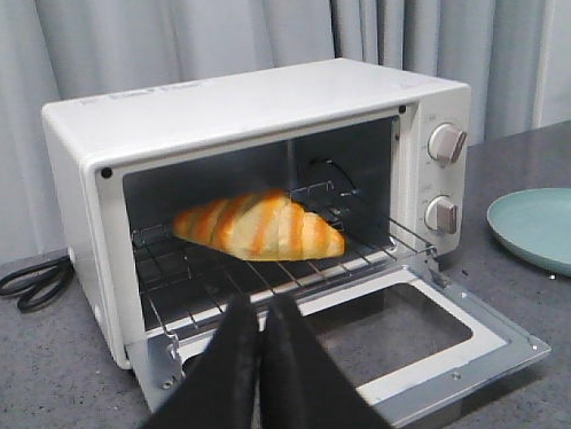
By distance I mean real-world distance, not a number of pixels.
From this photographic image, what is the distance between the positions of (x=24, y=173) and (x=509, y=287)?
53.9cm

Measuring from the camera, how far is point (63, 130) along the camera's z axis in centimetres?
44.4

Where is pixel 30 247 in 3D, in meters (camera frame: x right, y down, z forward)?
(-0.309, 0.039, 0.680)

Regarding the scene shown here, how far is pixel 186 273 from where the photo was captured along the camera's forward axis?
0.550 metres

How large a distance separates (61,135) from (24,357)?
0.690 ft

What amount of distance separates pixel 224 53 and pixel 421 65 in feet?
1.124

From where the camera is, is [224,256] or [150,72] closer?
[224,256]

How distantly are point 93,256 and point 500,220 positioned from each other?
474mm

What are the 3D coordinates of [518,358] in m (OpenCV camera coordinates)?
(0.173, 0.106, 0.440)

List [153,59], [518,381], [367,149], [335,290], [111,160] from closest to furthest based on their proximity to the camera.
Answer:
[111,160] < [518,381] < [335,290] < [367,149] < [153,59]

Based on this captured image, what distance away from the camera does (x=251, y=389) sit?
83 mm

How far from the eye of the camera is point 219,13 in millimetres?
679

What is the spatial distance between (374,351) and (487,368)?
3.92 inches

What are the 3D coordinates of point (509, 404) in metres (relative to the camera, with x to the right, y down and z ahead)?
(0.167, 0.141, 0.445)

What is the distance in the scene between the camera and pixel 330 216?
646 millimetres

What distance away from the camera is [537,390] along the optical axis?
0.457 meters

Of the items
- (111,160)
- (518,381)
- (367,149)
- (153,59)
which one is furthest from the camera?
(153,59)

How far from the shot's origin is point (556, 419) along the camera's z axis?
0.431m

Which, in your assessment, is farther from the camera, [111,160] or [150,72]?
[150,72]

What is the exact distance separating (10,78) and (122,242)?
0.308m

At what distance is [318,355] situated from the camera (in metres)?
0.089

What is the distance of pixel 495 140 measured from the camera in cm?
98.2
